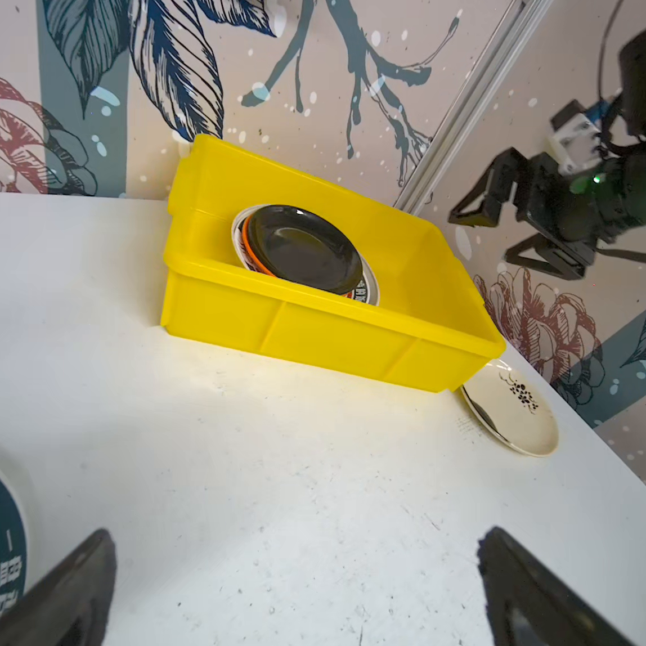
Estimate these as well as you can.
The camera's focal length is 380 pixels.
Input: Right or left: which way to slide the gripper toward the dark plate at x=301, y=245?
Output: right
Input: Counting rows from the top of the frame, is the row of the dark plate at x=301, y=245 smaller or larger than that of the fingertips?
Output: smaller
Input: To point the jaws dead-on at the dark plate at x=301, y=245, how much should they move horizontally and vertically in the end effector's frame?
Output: right: 13 mm, down: 39 mm
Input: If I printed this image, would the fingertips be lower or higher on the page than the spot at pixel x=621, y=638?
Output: higher
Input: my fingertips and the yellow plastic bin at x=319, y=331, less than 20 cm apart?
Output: no
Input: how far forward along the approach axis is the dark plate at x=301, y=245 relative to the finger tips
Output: around 413 mm
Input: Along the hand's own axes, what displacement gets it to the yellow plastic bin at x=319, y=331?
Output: right: 28 mm, down: 81 mm, forward: 271 mm
